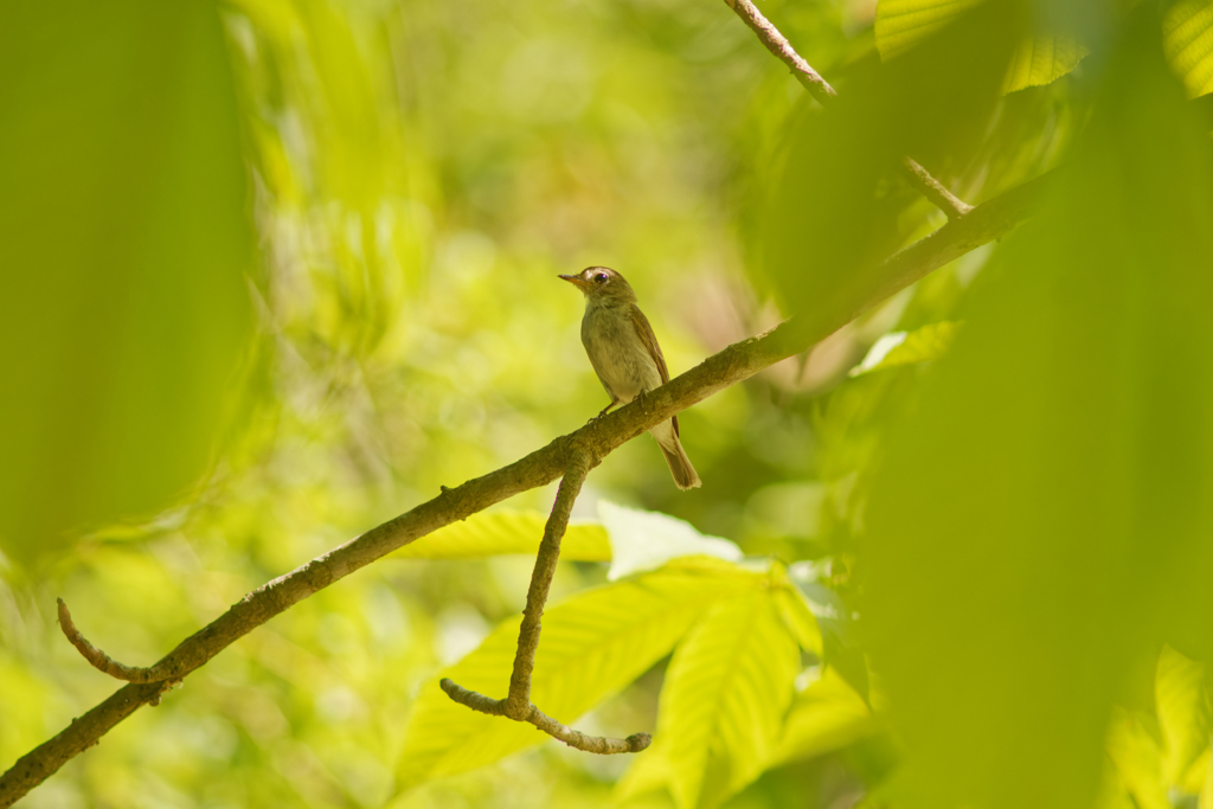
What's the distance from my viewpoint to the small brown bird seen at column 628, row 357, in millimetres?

564

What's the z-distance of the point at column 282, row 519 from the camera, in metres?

0.525

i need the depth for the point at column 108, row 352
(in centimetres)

17.8

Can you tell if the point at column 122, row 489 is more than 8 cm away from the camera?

Yep.

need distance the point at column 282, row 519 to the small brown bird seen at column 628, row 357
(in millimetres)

180

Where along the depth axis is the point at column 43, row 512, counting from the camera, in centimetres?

17.8

